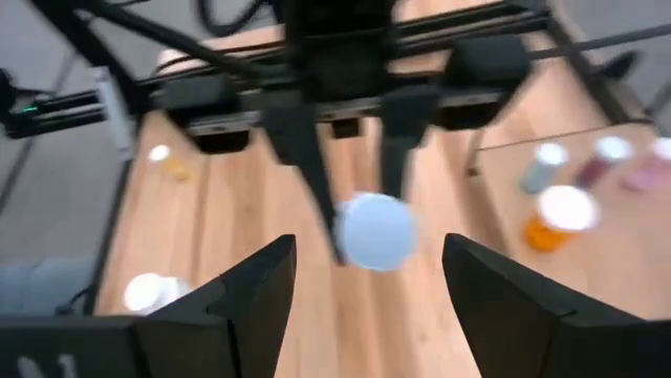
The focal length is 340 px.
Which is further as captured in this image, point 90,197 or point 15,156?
point 15,156

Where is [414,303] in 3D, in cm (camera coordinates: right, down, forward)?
(8.6, 12.9, 38.6)

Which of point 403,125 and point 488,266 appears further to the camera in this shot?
point 403,125

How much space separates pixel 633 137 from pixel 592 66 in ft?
0.487

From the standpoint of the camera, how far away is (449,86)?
0.601ft

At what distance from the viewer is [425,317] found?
0.377 meters

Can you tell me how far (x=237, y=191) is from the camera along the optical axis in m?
0.509

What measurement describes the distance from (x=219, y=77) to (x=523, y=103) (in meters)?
0.481

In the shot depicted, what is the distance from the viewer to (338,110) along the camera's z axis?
18.4cm

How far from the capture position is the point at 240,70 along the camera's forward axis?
58.2cm

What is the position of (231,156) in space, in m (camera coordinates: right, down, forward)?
(-0.175, -0.055, 0.546)

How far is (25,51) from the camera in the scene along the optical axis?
89.62 inches

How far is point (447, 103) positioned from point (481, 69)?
1.08 inches

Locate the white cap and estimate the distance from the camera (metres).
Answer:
[376, 231], 0.114 metres

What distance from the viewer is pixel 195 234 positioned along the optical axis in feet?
1.580

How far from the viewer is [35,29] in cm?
242.2

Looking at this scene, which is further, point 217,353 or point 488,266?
point 488,266

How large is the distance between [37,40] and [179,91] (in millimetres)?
3134
